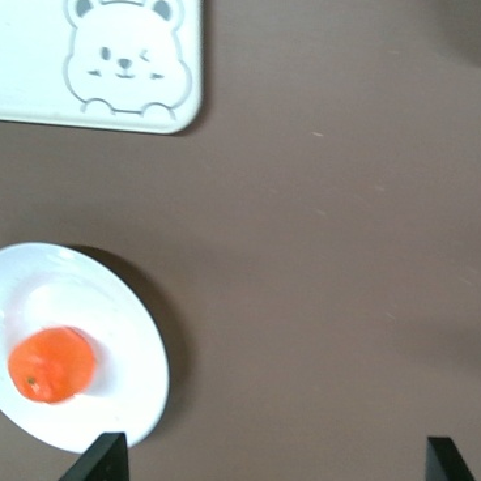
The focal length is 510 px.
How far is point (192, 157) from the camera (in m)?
0.43
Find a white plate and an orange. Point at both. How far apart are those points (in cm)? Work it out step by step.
White plate: pixel (28, 288), depth ≈ 50.2 cm
Orange: pixel (54, 362), depth ≈ 46.7 cm
Difference in the image plane ≈ 8.1 cm
Depth difference = 50.2 − 46.7 = 3.5 cm
Distance = √(difference in the image plane² + depth difference²) = √(8.1² + 3.5²) = 8.8 cm
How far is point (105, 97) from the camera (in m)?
0.43
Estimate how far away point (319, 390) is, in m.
0.48
